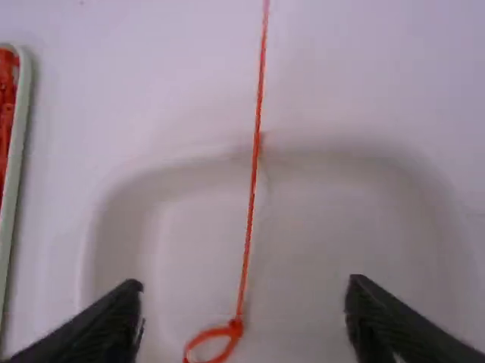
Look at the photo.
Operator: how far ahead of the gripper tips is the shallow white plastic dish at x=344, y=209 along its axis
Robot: roughly 7.4 centimeters
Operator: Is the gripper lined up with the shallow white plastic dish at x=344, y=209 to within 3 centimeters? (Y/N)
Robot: N
